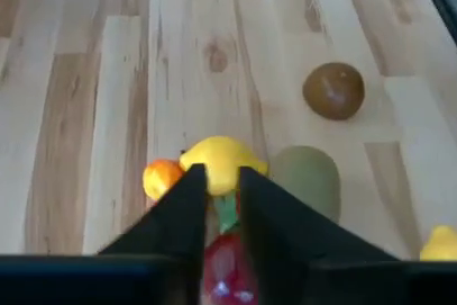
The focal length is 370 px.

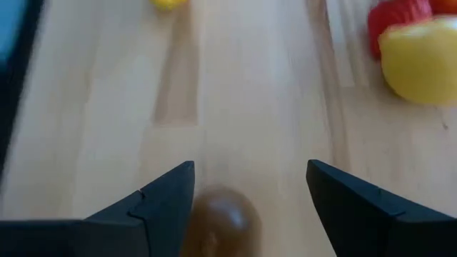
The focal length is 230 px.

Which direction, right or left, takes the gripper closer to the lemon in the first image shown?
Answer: right
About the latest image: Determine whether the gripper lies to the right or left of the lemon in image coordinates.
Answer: left
